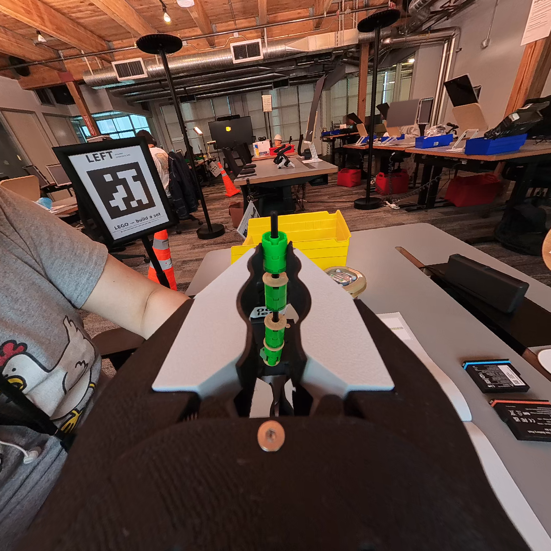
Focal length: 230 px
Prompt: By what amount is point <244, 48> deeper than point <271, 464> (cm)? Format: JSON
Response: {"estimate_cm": 475}

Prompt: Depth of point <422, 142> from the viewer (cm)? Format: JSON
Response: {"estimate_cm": 242}

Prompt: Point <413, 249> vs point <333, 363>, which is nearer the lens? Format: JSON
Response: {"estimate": "point <333, 363>"}

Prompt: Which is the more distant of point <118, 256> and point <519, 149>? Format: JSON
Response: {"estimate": "point <118, 256>"}

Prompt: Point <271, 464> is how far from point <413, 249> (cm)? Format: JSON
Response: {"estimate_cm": 71}

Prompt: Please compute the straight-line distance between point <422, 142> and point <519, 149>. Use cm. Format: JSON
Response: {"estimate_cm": 91}

